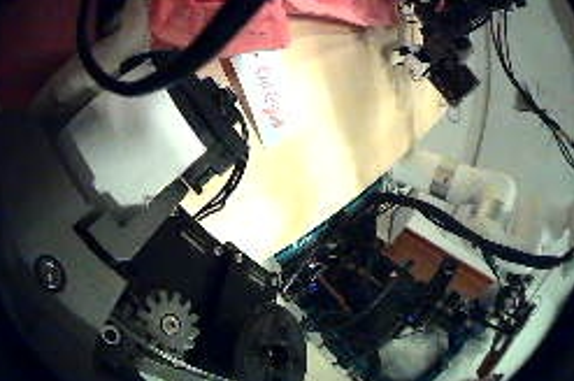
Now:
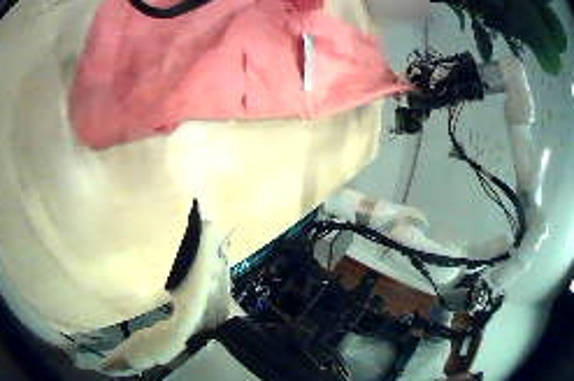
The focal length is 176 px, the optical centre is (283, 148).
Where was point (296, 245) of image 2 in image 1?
[354, 224]
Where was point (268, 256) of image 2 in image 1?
[323, 235]
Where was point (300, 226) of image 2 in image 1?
[363, 198]
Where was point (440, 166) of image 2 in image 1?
[510, 128]
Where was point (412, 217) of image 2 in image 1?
[498, 187]
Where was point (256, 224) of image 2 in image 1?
[306, 198]
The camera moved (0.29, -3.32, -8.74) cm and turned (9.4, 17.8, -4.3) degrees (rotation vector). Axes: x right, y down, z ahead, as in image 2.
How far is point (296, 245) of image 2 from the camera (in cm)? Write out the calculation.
In image 1: (354, 224)
Lens distortion: too large to triangulate
Depth by eye ≈ 49.0 cm
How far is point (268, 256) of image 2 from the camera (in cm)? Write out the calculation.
In image 1: (323, 235)
Lens distortion: too large to triangulate
Depth by eye ≈ 42.2 cm
